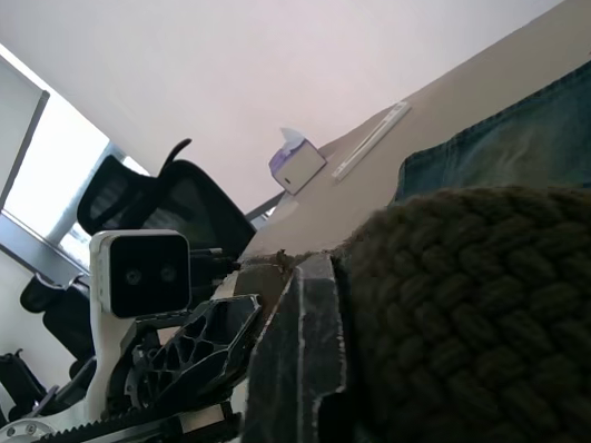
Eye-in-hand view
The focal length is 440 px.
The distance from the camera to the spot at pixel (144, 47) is 48.0in.
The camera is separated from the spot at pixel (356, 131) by 32.4in.
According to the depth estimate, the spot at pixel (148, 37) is 46.7in from the camera.
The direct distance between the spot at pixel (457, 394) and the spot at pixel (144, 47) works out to 52.5in.
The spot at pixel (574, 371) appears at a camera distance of 2.5in.
